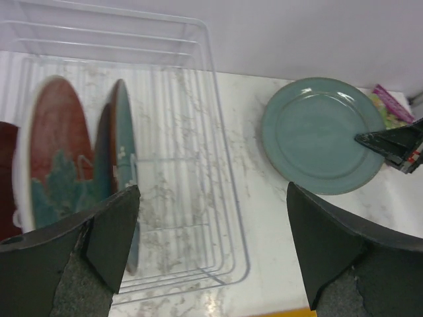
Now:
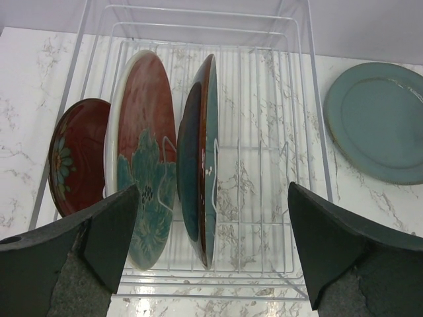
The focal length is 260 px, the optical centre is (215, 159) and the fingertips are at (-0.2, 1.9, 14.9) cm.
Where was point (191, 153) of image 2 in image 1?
[105, 170]
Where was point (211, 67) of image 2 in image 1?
[119, 90]
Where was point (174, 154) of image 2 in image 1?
[91, 171]
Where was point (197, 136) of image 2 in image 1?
[109, 155]
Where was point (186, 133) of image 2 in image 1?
[100, 152]
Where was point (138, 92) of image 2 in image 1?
[48, 115]
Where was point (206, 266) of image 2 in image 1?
[133, 275]
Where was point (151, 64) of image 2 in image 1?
[60, 88]
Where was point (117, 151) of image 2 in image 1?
[30, 175]
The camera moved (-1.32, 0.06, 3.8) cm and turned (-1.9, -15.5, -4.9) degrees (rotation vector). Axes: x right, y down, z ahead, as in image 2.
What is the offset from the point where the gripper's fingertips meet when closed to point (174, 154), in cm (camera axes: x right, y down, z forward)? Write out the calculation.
Match in image 1: (91, 171)
Lens distortion: small
With the camera's turn undone = (91, 171) rotated by (1.9, 15.5, 4.9) degrees = (169, 155)
Disparity in x = 169 − 174 = -5 px, too small to triangulate
Estimated depth ≈ 36.8 cm
Right of the camera = (x − centre x) × depth ÷ focal length = (174 − 215) × 36.8 ÷ 260 = -5.8 cm
Down from the camera = (y − centre y) × depth ÷ focal length = (154 − 159) × 36.8 ÷ 260 = -0.7 cm
From the fingertips = (right, down, depth) − fingertips = (-5.8, -0.7, 36.8) − (-0.2, 1.9, 14.9) = (-5.6, -2.6, 21.9) cm
Would the fingertips close on that exact spot? no
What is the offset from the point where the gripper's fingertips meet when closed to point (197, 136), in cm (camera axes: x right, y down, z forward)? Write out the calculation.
Match in image 1: (109, 155)
Lens distortion: small, but the shift is too small to rely on once the turn is undone
Estimated depth ≈ 17.6 cm
Right of the camera = (x − centre x) × depth ÷ focal length = (197 − 215) × 17.6 ÷ 260 = -1.2 cm
Down from the camera = (y − centre y) × depth ÷ focal length = (136 − 159) × 17.6 ÷ 260 = -1.6 cm
From the fingertips = (right, down, depth) − fingertips = (-1.2, -1.6, 17.6) − (-0.2, 1.9, 14.9) = (-1.0, -3.5, 2.7) cm
Would the fingertips close on that exact spot? no
